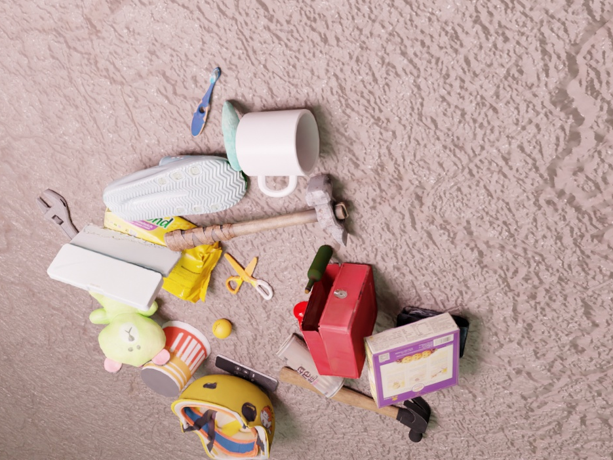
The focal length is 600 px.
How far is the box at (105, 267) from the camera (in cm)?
103.2
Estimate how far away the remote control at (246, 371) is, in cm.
133.4
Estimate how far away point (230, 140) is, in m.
0.874
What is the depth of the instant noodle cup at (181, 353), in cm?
131.1
